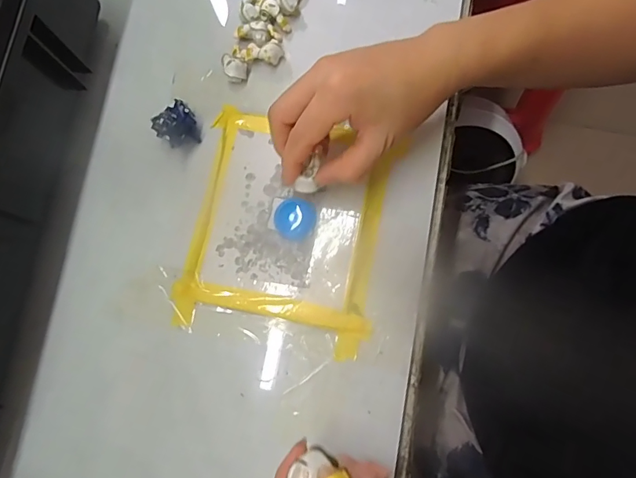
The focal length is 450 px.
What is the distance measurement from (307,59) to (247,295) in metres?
0.194

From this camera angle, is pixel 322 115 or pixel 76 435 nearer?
pixel 322 115

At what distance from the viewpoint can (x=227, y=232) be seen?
332 millimetres

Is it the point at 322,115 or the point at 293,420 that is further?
the point at 293,420

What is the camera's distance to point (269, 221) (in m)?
0.327

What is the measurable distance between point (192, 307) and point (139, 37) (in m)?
0.243

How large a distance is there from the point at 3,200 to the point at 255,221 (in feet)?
0.724

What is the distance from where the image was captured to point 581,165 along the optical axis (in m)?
1.043

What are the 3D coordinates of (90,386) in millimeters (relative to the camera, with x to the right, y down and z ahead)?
(-167, 108, 326)

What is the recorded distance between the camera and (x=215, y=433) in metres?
0.307

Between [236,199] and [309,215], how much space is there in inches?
2.27

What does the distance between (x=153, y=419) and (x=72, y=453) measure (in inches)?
2.45

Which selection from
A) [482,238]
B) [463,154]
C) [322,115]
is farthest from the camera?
[463,154]

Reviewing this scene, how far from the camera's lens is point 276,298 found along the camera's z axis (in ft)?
1.046

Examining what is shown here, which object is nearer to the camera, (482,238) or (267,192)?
(267,192)

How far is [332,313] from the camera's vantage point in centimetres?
31.3

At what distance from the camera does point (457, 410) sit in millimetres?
432

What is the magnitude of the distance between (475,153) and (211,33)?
613mm

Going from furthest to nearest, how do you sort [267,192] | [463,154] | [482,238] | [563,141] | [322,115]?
[563,141]
[463,154]
[482,238]
[267,192]
[322,115]

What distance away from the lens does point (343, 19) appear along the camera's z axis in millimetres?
364

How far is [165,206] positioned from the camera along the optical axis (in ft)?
1.129

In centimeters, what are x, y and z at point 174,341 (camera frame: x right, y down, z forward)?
(-10.4, 7.4, 32.2)

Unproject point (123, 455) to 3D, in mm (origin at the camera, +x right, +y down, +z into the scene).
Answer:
(-134, 149, 309)
